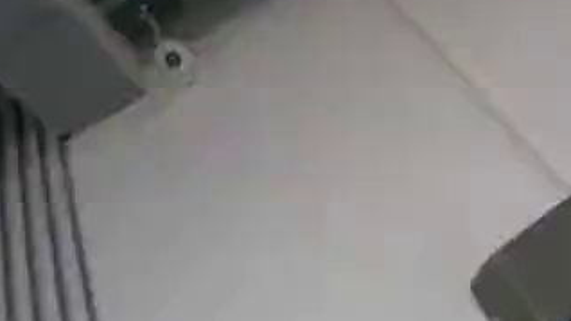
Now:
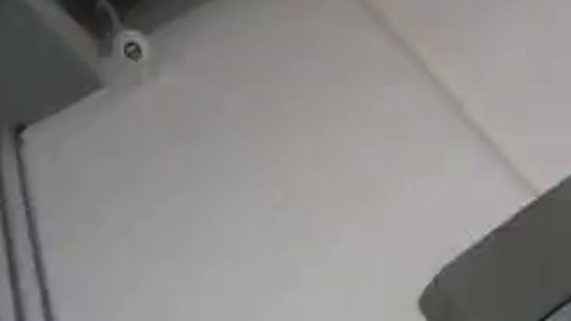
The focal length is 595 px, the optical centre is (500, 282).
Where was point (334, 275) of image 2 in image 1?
[370, 274]
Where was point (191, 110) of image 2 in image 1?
[228, 116]
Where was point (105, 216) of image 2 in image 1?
[145, 219]
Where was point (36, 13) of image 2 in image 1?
[83, 25]
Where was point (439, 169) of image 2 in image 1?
[473, 169]
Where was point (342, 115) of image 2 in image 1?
[376, 118]
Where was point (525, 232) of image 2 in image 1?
out of view
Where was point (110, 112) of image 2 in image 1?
[150, 119]
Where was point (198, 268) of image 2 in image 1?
[236, 269]
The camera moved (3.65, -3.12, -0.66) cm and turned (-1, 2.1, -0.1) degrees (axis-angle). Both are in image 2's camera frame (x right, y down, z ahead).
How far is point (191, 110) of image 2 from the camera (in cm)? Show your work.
Same point in image 1: (228, 116)
Lens distortion: small
Corrected for the turn = (228, 116) rotated by (1, -2.1, 0.1) degrees = (200, 101)
Disparity in x = 200 - 191 = 9 px, too small to triangulate
Depth by eye ~ 214.0 cm
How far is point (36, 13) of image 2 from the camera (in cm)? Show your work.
Same point in image 1: (83, 25)
Lens distortion: too large to triangulate
Depth by eye ~ 208.5 cm
